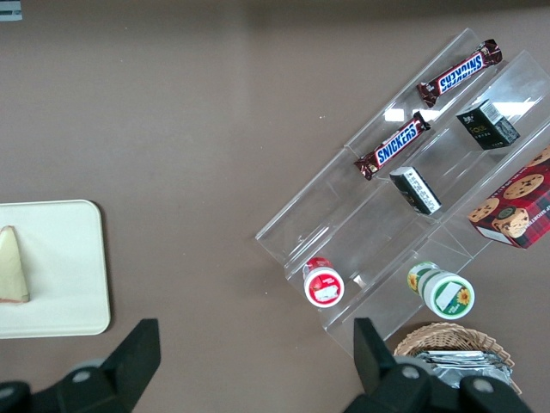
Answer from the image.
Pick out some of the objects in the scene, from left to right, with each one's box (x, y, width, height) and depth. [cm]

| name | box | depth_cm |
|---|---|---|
| clear plastic display rack | [256, 29, 294, 325] | 61.7 |
| red white plastic container | [302, 257, 43, 51] | 43.6 |
| brown chocolate bar | [354, 112, 77, 68] | 53.4 |
| small black box | [389, 167, 53, 48] | 46.0 |
| round wicker basket | [394, 323, 128, 72] | 61.0 |
| green white plastic container | [407, 262, 68, 58] | 39.4 |

